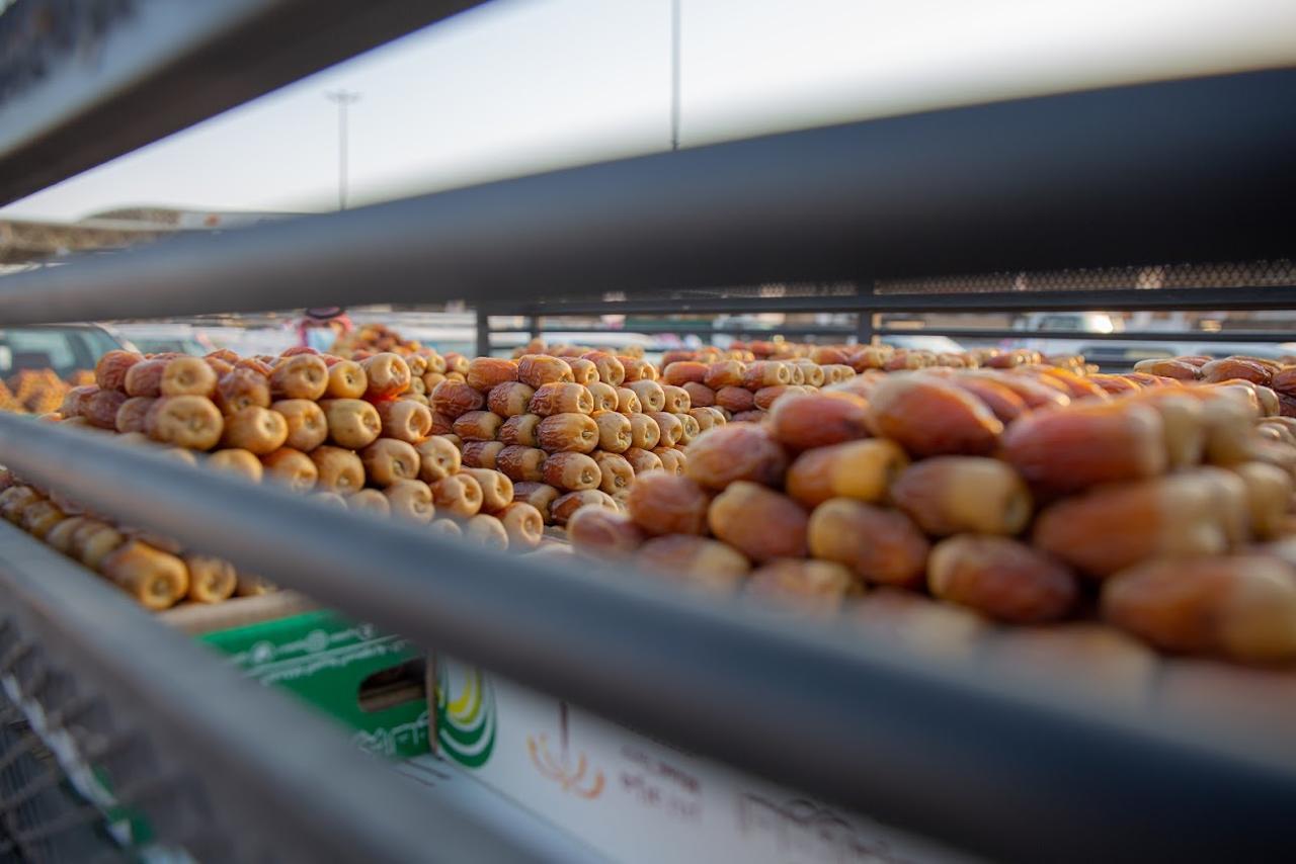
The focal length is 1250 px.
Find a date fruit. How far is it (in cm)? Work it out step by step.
Position in the image: (1132, 523)
Endpoints: (1036, 536), (1217, 513)
Span in pixels = √((1217 - 1036)² + (536 - 513)²) = 182 px
Real span ≈ 3.7 cm
Distance = focal length × real span / span in pixels = 1250 × 3.7 / 182 = 25.4 cm
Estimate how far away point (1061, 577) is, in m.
0.257
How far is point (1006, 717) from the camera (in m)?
0.168
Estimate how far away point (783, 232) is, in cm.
17.8
